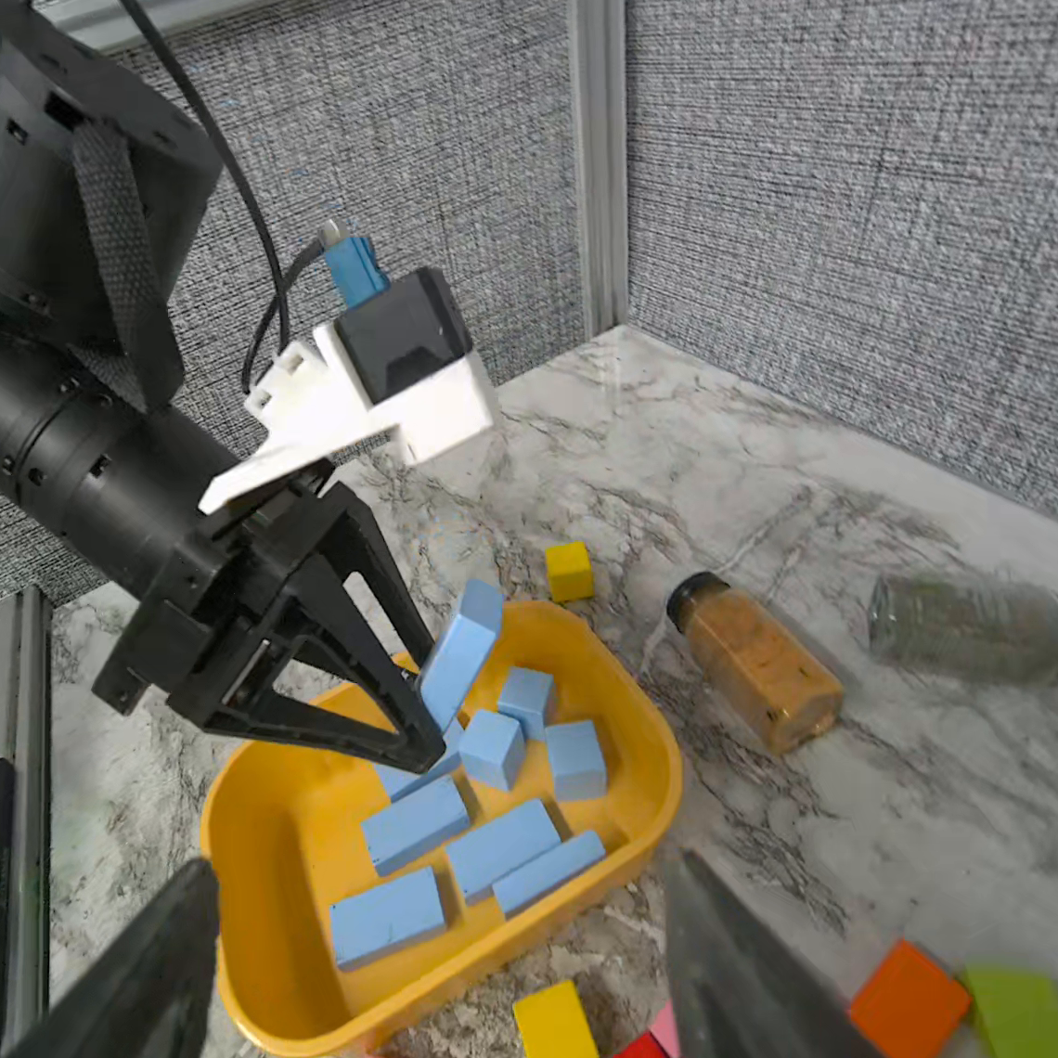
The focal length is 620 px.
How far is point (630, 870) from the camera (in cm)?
31.0
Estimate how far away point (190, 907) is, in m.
0.09
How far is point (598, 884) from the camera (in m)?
0.29
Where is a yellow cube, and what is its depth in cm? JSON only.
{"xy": [548, 1014], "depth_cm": 28.2}
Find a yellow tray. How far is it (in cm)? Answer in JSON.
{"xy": [289, 802], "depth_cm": 40.5}
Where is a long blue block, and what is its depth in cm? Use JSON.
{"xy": [424, 818], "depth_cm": 37.5}
